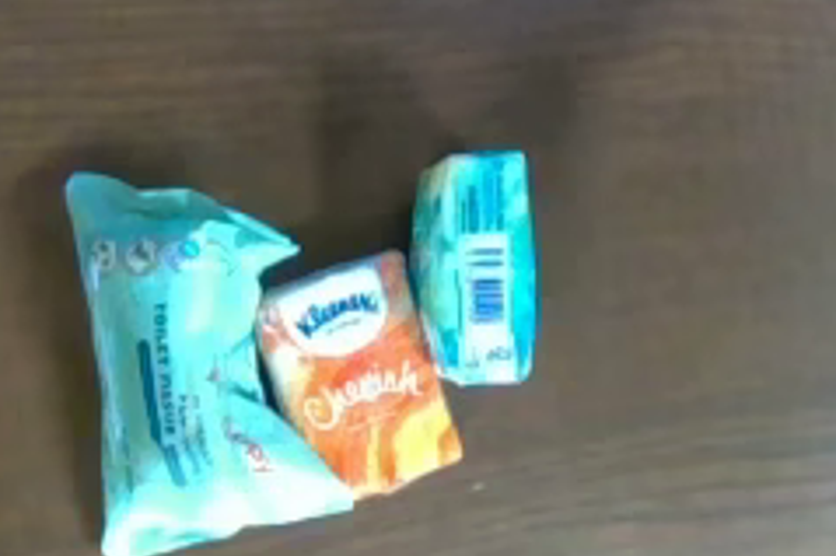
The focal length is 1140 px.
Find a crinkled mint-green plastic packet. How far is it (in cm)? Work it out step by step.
Position in the image: (218, 473)
Endpoints: (193, 192), (228, 533)
Size in pixels = sqrt((228 - 193)**2 + (533 - 192)**2) = 343 px
True size ~ 11.1 cm
Depth = focal length * true size / size in pixels = 1140 * 11.1 / 343 = 36.9 cm
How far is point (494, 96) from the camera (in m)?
0.41
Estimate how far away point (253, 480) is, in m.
0.36
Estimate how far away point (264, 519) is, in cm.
37.4
